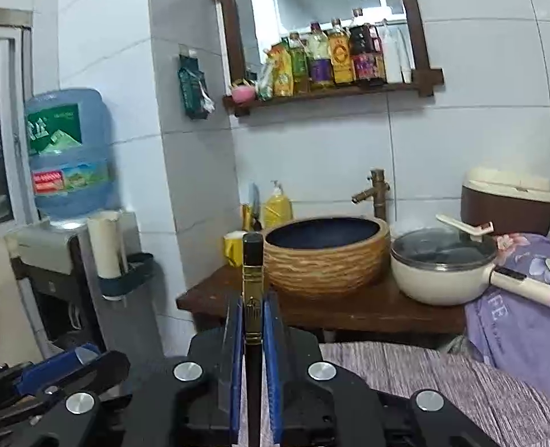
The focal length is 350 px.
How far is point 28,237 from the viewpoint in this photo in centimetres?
89.5

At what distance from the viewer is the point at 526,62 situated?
85.0 cm

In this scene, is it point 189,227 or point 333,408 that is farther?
point 189,227

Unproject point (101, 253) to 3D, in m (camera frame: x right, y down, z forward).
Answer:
(-0.466, 0.085, 0.864)

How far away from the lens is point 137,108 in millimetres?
965

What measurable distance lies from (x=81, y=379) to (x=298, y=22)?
127.5cm

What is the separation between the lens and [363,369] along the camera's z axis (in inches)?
23.45

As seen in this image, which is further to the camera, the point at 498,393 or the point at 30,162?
the point at 30,162

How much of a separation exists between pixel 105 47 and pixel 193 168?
520 millimetres

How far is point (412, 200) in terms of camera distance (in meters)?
1.13

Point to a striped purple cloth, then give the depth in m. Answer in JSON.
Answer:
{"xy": [480, 402], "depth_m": 0.439}

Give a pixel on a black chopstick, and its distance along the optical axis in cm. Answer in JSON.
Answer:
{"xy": [253, 299], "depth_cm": 11.7}

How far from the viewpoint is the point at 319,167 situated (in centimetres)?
122.5

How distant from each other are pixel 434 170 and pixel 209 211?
0.77 m

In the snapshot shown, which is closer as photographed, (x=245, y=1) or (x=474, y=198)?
(x=474, y=198)

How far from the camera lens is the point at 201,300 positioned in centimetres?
98.6

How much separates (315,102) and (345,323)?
0.75 m

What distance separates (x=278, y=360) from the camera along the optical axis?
8.8 centimetres

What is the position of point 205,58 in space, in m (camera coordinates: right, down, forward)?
(-0.245, -0.592, 1.147)
